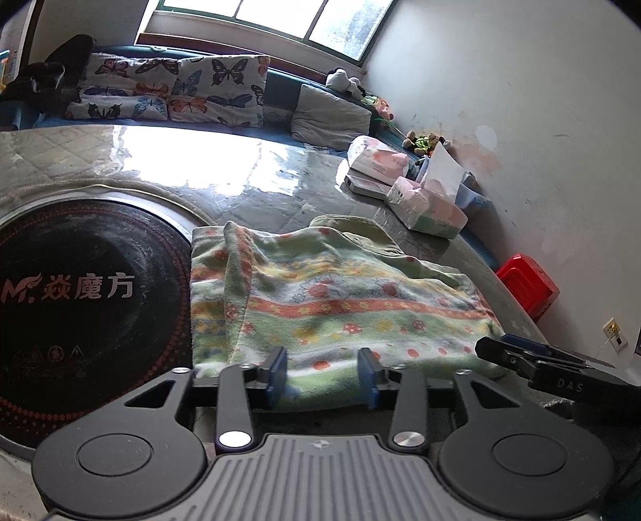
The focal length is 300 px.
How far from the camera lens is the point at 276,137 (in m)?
1.602

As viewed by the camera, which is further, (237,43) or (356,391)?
(237,43)

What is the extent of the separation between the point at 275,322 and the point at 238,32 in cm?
263.0

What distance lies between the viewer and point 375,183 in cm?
51.5

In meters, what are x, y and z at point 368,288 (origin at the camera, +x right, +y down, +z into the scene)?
(0.037, 0.005, 0.237)

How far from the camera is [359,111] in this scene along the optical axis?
6.170 feet

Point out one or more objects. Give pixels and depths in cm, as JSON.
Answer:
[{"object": "green patterned towel-like cloth", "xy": [332, 296], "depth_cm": 21.9}, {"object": "red stool", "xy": [529, 284], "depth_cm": 115.1}, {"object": "black round induction cooktop", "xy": [79, 305], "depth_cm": 14.7}, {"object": "quilted table", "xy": [248, 192], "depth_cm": 32.9}]

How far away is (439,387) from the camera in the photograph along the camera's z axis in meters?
0.091

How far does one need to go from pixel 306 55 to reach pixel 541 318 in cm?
273.9

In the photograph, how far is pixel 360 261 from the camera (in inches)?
10.39

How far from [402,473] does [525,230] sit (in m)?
1.850

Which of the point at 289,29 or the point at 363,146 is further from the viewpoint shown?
the point at 289,29

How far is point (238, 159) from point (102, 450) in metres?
0.409

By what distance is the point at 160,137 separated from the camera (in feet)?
1.167

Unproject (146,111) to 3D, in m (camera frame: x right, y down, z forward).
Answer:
(-0.893, -0.863, 1.124)

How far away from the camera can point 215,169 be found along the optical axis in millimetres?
341

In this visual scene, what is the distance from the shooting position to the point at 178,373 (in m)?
0.089
